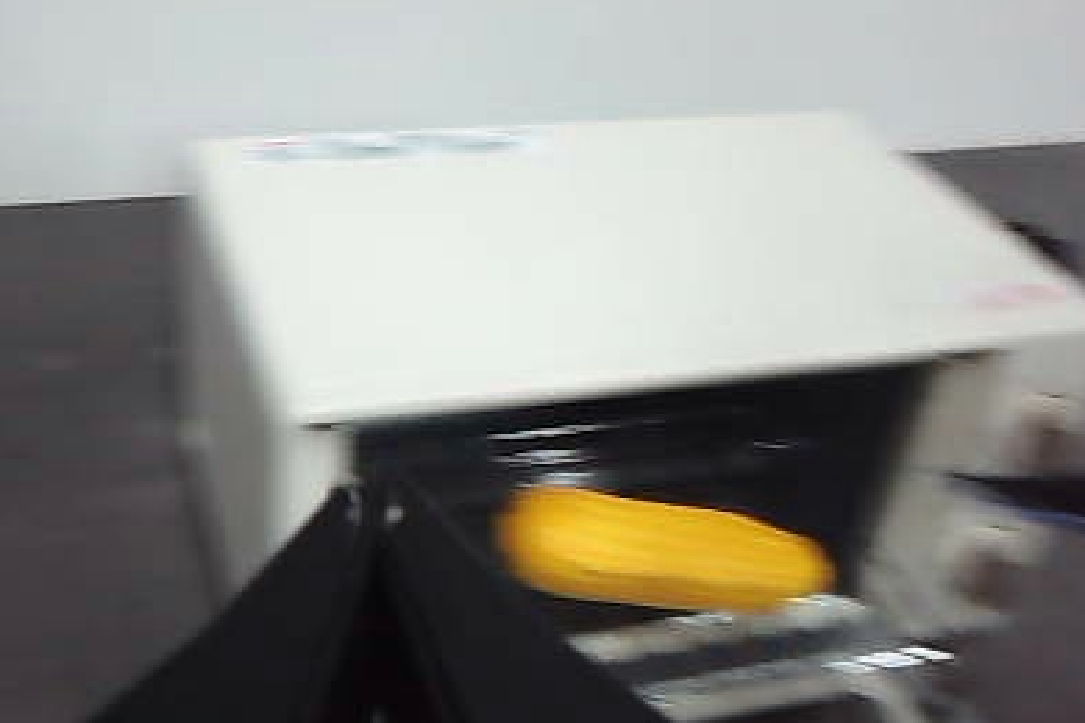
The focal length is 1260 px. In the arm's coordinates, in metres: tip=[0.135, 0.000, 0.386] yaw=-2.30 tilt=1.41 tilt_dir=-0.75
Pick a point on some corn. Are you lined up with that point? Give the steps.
Corn: at (666, 551)
Where the gripper would land, going straight down: below the picture
Gap right in the picture ≈ 0.145 m
Gap up in the picture ≈ 0.294 m
Picture right, in the arm's axes = (cos(yaw), sin(yaw)) = (cos(-2.30), sin(-2.30)) = (-0.666, -0.746)
Picture up, in the arm's axes = (-sin(yaw), cos(yaw)) = (0.746, -0.666)
Move = gap right × picture right + gap up × picture up = 0.145 × (-0.666, -0.746) + 0.294 × (0.746, -0.666) = (0.123, -0.304) m
Target = tip + move = (0.135, 0.000) + (0.123, -0.304) = (0.258, -0.304) m
Length of the move = √(0.123² + (-0.304)²) = 0.328 m
Lined up (within 0.02 m)? 0.328 ≥ 0.02, so no
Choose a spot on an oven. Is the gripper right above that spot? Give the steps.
Oven: at (577, 260)
Where the gripper would land, going straight down: below the picture
Gap right in the picture ≈ 0.099 m
Gap up in the picture ≈ 0.354 m
Picture right, in the arm's axes = (cos(yaw), sin(yaw)) = (cos(-2.30), sin(-2.30)) = (-0.666, -0.746)
Picture up, in the arm's axes = (-sin(yaw), cos(yaw)) = (0.746, -0.666)
Move = gap right × picture right + gap up × picture up = 0.099 × (-0.666, -0.746) + 0.354 × (0.746, -0.666) = (0.198, -0.310) m
Target = tip + move = (0.135, 0.000) + (0.198, -0.310) = (0.333, -0.310) m
Length of the move = √(0.198² + (-0.310)²) = 0.368 m
Lined up (within 0.02 m)? 0.368 ≥ 0.02, so no
